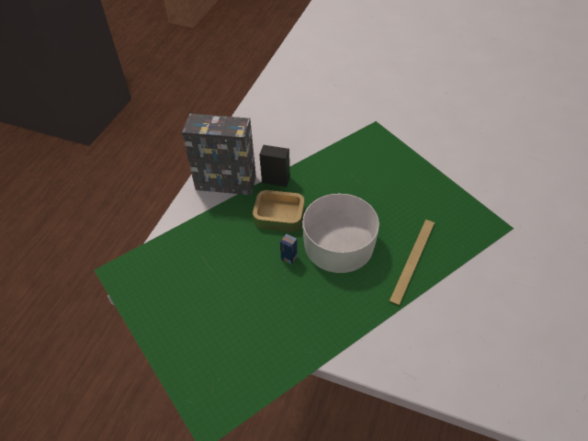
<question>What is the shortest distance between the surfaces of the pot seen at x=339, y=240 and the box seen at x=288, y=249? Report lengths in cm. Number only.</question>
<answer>1.5</answer>
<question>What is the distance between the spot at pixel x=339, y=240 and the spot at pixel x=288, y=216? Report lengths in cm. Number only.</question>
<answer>10.8</answer>
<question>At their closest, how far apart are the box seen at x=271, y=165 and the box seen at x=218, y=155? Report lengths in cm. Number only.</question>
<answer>1.5</answer>
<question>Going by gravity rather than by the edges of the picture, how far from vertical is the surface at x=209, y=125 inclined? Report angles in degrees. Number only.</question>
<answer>90</answer>
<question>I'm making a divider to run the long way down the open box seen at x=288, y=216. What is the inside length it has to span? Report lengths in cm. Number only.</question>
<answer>7.5</answer>
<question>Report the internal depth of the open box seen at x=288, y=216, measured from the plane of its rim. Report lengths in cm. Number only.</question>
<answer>1.9</answer>
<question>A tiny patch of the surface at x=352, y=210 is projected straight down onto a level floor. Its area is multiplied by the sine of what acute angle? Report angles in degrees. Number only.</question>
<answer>3</answer>
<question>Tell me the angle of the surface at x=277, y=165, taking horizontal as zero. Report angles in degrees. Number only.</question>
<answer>90</answer>
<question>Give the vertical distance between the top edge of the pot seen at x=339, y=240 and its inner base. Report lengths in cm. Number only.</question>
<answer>6.1</answer>
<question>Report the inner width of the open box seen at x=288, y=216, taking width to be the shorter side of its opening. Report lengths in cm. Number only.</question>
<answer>5.9</answer>
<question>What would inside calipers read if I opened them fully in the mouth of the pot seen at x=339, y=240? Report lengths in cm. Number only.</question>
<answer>12.9</answer>
